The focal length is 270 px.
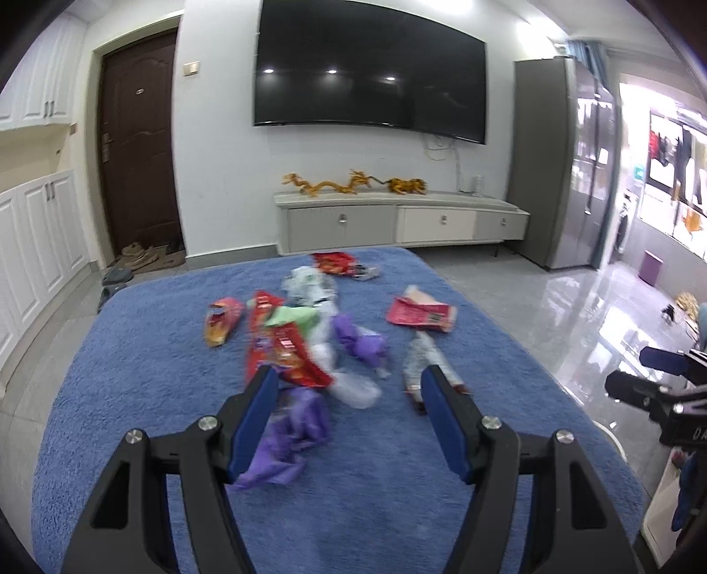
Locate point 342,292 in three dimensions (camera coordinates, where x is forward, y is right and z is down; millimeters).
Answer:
(382, -10, -7)

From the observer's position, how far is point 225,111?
110.7 centimetres

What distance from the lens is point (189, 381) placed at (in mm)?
231

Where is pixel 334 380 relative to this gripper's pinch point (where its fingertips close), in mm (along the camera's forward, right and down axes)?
(85, -12, 33)

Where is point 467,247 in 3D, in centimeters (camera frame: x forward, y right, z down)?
(194.5, 91.2, -38.3)

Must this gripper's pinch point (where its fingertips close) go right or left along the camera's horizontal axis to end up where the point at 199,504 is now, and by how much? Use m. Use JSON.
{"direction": "left", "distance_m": 0.035}

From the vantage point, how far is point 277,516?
13.4 cm

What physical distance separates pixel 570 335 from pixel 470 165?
4.488 ft

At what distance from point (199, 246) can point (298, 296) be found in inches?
57.10

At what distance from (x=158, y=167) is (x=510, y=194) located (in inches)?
112.09

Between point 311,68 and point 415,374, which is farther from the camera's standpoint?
point 311,68

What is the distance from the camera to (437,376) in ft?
0.333

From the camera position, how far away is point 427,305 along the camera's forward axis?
1.015 ft

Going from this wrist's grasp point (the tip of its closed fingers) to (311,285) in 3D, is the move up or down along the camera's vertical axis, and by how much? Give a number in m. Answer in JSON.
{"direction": "up", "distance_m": 0.049}

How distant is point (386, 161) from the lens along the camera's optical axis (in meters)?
1.528

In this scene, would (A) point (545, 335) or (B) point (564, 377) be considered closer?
(B) point (564, 377)

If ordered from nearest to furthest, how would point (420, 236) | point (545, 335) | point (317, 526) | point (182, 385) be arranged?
point (317, 526), point (182, 385), point (545, 335), point (420, 236)

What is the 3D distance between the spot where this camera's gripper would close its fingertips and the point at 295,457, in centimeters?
10.2

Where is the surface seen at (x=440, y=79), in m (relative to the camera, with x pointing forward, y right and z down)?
(1.245, 0.579, -1.391)

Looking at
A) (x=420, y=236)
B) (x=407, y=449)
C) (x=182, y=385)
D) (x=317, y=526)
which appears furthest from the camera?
(x=420, y=236)

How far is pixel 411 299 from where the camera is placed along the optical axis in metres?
0.322

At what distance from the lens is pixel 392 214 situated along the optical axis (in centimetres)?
142.9

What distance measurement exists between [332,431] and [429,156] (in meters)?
1.827

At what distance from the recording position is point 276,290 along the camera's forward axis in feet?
1.246

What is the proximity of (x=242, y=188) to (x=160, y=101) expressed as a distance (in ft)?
3.985

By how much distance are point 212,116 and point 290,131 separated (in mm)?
468
